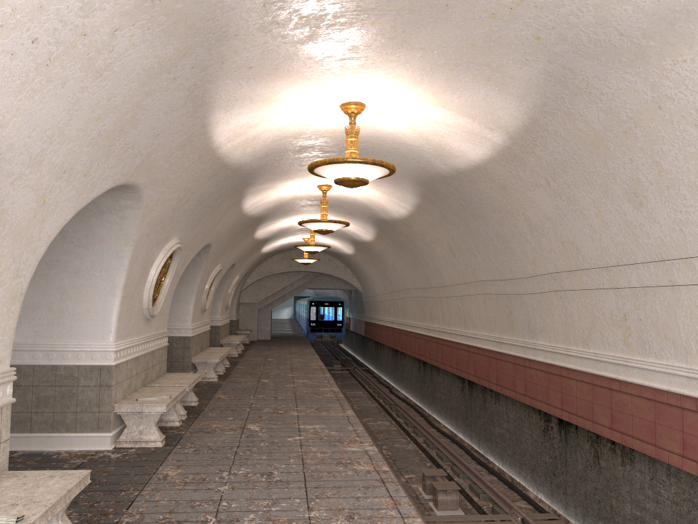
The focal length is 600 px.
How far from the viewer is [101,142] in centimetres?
457

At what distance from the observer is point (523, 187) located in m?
7.23

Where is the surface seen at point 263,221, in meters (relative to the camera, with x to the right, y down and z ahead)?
(-2.05, -0.97, 14.50)

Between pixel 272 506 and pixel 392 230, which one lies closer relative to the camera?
pixel 272 506

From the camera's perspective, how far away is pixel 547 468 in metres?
8.42

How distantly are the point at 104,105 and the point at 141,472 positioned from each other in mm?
3779

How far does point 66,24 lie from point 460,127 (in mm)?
4644

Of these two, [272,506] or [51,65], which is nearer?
[51,65]

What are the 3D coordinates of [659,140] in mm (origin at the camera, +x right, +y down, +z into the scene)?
(2438, -956, 4747)

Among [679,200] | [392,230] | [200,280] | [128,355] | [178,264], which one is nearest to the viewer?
[679,200]

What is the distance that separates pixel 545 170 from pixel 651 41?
2.53m

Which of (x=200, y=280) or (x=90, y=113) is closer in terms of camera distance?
(x=90, y=113)

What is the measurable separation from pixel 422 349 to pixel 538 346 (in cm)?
736

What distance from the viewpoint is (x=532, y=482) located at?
351 inches

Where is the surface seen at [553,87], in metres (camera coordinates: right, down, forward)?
(1.75, -1.49, 5.17)

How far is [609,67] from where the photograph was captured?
451 cm

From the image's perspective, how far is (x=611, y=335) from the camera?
6.63m

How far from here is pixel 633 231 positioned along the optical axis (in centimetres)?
577

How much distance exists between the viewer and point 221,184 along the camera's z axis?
8.64m

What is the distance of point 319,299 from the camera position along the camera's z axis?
3349cm

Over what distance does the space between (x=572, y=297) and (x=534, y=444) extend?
2.67 metres

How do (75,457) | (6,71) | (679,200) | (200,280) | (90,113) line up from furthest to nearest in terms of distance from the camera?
(200,280)
(75,457)
(679,200)
(90,113)
(6,71)

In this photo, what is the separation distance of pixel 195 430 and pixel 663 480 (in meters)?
5.62
